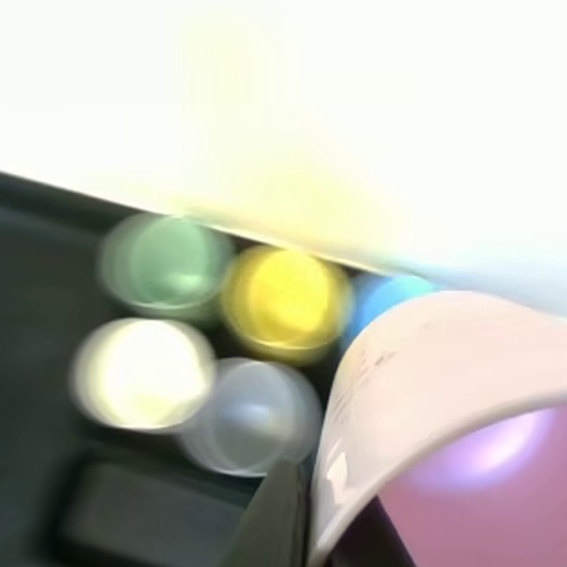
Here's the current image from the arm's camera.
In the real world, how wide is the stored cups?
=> 2.9 inches
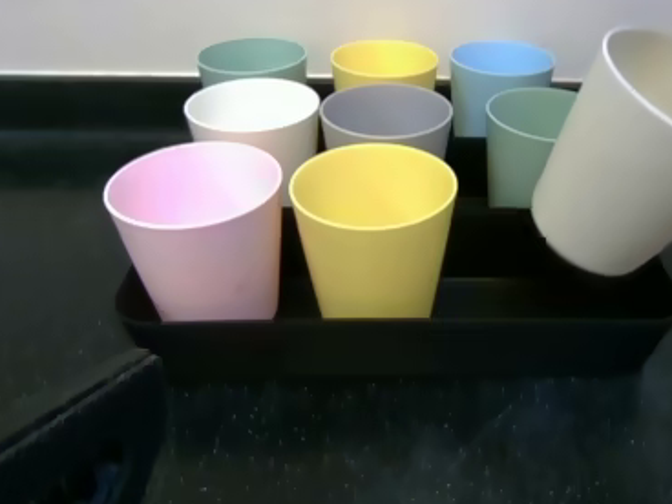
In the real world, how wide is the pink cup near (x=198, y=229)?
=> 2.5 inches
